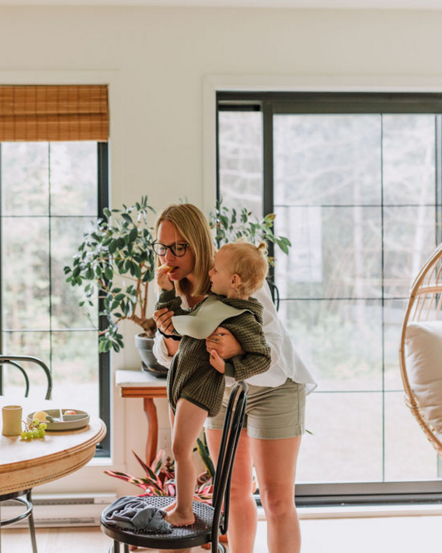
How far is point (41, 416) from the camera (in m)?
1.84
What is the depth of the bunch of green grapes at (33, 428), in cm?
175.4
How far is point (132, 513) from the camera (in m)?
1.66
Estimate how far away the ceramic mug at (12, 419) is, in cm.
176.4
